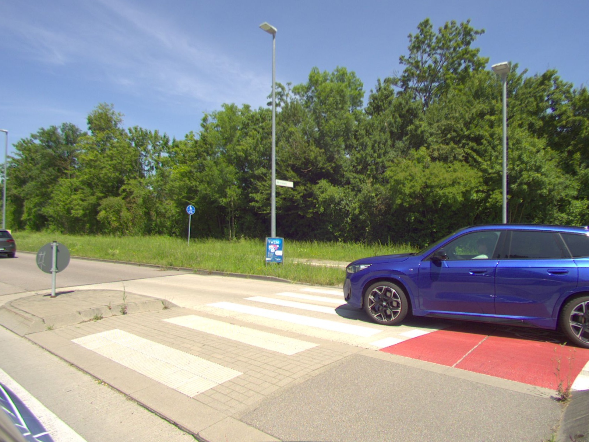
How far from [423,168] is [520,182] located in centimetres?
532

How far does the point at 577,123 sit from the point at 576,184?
4.74 m

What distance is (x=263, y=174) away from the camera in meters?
26.0

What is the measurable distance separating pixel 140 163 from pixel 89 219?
9169mm

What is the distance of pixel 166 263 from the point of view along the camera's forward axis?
15.5 m

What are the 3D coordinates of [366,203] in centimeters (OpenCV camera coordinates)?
(418, -99, 2117)

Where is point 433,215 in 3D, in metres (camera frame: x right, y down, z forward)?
(7.33, -0.28, 19.25)

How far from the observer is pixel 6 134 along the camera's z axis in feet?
95.7

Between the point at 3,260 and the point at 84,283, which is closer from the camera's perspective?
the point at 84,283

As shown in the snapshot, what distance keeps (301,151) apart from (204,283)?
41.4ft

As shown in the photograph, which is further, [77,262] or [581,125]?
[581,125]

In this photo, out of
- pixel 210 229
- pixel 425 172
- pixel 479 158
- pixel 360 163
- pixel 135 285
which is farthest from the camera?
pixel 210 229

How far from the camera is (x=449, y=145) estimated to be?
66.1 ft

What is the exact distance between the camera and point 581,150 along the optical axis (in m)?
19.2

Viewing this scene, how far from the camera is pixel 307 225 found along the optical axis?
2522cm

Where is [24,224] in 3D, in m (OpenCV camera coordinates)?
(-48.39, 0.65, 66.87)

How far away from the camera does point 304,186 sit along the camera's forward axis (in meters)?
22.9

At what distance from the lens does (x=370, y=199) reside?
20.6m

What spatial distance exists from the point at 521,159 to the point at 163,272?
16.5 m

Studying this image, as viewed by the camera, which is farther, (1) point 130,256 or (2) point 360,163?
(2) point 360,163

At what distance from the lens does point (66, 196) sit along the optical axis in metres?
47.4

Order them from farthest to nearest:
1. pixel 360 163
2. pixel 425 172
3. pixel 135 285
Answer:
1. pixel 360 163
2. pixel 425 172
3. pixel 135 285

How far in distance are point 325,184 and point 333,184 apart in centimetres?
157
